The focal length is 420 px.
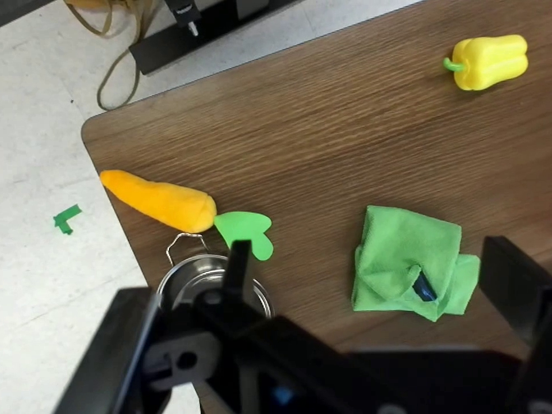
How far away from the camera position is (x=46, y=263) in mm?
1113

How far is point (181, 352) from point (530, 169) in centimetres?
44.0

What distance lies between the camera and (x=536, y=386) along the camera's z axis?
0.228 feet

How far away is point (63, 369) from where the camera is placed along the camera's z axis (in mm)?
1170

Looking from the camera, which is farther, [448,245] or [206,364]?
[448,245]

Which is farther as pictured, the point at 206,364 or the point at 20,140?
the point at 20,140

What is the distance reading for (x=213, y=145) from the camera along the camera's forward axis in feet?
1.336

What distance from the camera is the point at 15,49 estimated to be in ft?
3.356

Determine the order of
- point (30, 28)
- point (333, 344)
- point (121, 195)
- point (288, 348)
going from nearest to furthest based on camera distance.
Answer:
1. point (288, 348)
2. point (121, 195)
3. point (333, 344)
4. point (30, 28)

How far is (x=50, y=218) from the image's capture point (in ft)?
3.585

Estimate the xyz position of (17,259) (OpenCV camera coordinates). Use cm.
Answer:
(-65.5, 13.3, 110.8)

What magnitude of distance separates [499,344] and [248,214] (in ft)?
1.047

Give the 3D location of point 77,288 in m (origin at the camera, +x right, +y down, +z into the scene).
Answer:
(-0.516, 0.214, 1.129)

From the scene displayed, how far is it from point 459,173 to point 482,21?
14.7cm

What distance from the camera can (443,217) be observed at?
432 mm

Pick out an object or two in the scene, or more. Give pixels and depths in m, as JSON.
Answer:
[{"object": "green leaf", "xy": [242, 229], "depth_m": 0.403}]

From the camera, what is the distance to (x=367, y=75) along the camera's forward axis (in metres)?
0.401

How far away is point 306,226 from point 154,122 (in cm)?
17.7
